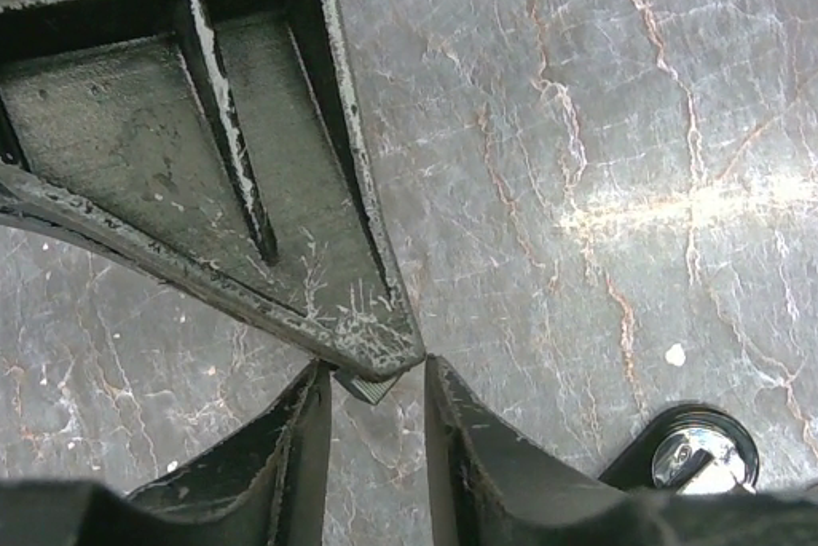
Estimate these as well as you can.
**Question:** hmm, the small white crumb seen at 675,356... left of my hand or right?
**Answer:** right

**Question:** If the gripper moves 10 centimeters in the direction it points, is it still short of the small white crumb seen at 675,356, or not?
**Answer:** nope

